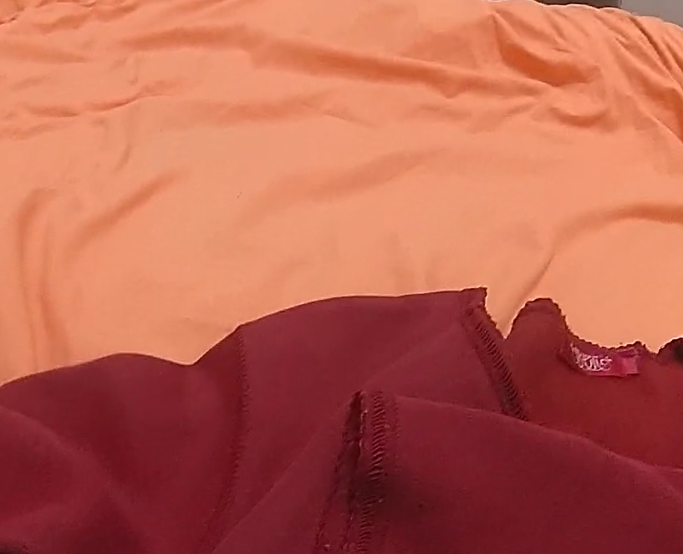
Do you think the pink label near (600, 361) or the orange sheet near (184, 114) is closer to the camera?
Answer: The pink label.
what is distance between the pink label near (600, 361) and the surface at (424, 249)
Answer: 0.121 meters.
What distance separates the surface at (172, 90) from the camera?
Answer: 0.574 meters.
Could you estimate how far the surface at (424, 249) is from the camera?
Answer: 0.361 meters.
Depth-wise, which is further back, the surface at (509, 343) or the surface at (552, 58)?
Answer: The surface at (552, 58).
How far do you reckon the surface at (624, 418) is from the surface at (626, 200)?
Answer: 0.289 meters.
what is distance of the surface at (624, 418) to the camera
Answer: 0.258 meters.
